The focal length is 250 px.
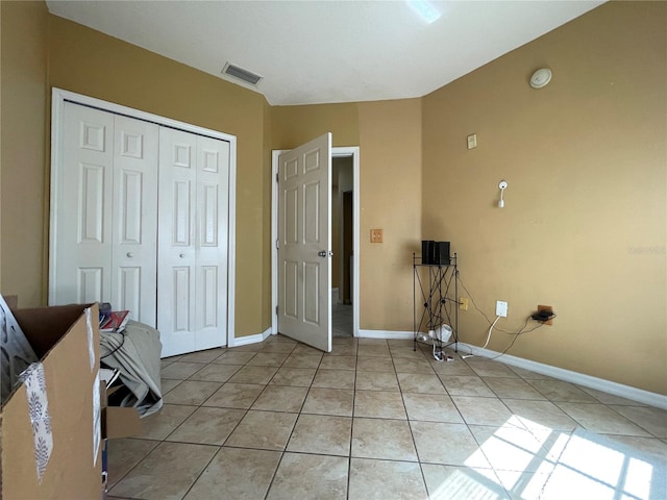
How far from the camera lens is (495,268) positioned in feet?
7.05

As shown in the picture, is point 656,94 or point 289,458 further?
point 656,94

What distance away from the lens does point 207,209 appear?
2.28 meters

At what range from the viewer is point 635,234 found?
1.55 metres

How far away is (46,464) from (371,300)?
2.47m

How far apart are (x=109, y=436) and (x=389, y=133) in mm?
2939

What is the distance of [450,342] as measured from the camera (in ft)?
7.92

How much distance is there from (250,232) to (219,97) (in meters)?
1.27

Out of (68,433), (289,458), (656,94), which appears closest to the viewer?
(68,433)

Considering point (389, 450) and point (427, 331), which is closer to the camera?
point (389, 450)

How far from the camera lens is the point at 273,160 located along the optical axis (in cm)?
279

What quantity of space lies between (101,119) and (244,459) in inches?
93.1

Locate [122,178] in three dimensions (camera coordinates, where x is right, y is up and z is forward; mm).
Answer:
(-1583, 535, 1896)

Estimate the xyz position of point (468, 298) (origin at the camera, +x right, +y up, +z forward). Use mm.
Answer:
(1233, -443, 2311)

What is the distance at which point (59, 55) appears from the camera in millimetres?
1689

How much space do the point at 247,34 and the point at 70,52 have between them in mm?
1188

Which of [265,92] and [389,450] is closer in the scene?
[389,450]

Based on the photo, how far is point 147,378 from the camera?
1.41 metres

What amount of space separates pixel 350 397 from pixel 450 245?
1.63 metres

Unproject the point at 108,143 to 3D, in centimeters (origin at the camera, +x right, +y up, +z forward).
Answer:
(-164, 78, 184)

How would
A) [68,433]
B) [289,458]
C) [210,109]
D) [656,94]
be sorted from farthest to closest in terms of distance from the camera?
1. [210,109]
2. [656,94]
3. [289,458]
4. [68,433]

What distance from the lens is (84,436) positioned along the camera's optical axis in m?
0.61

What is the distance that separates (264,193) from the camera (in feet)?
8.71
